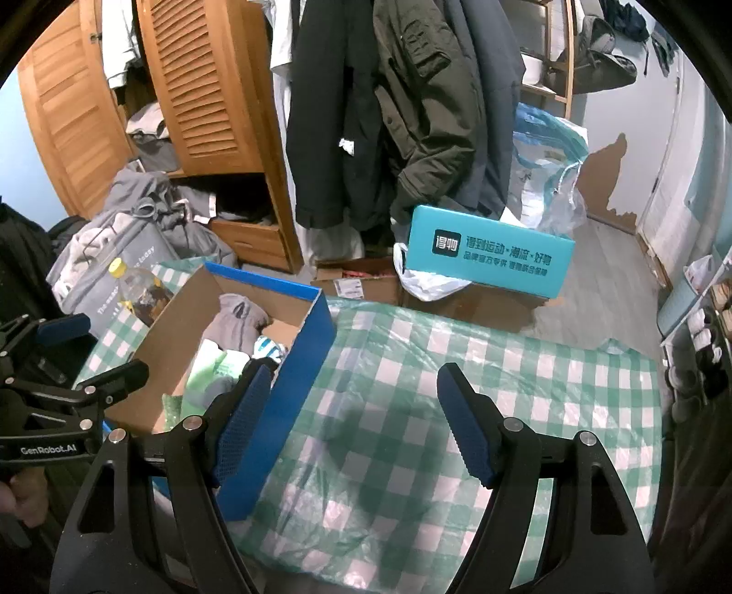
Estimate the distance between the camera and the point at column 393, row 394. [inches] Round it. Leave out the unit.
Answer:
14
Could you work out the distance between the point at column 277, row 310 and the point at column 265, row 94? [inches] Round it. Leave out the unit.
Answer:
24
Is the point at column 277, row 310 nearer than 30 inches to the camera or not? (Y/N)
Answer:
Y.
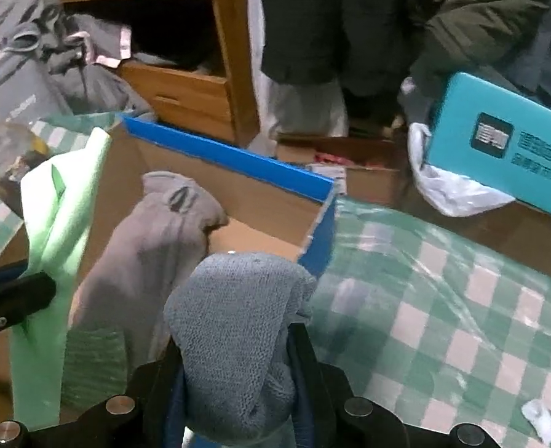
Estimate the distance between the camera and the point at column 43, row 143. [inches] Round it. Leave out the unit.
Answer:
13
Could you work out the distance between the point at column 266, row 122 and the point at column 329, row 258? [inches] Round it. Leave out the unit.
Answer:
19
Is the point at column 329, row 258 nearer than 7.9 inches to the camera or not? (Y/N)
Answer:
N.
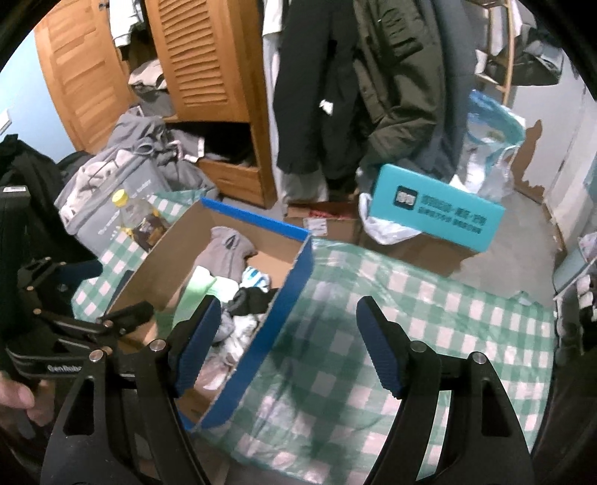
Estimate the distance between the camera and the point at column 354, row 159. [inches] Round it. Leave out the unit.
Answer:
22
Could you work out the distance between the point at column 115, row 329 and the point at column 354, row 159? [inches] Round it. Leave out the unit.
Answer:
24
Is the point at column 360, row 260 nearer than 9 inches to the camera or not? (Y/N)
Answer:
N.
